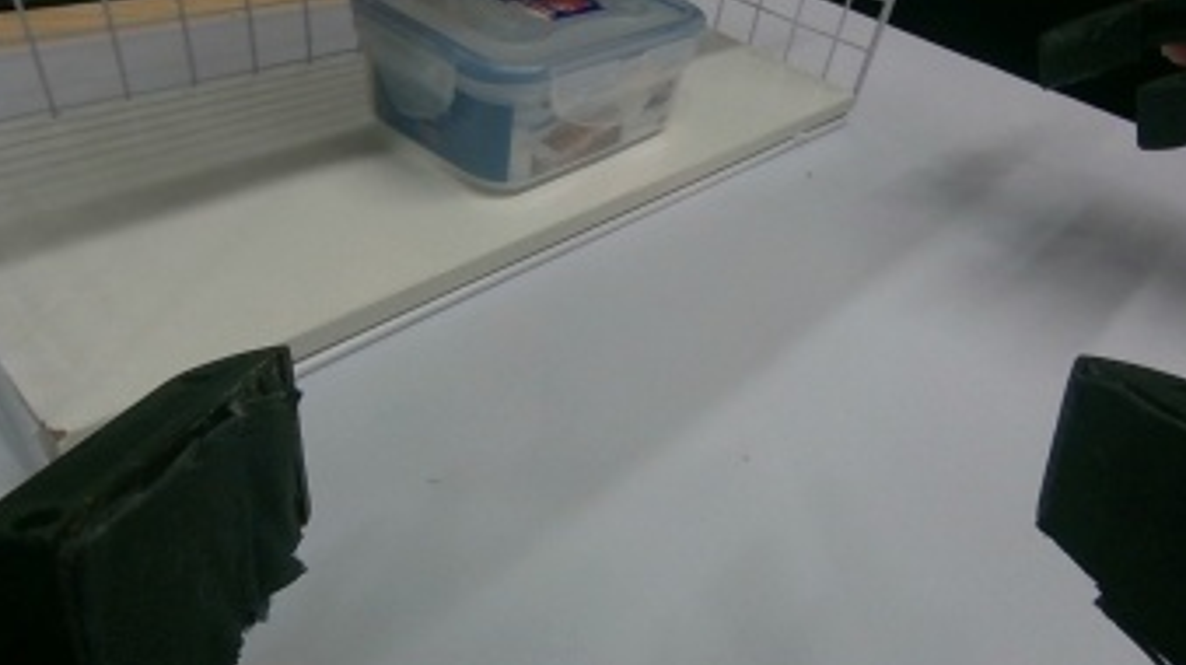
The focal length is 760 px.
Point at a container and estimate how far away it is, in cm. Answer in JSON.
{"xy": [537, 64], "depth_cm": 25.1}
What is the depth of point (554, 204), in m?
0.286
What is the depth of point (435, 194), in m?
0.278
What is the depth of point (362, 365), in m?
0.228
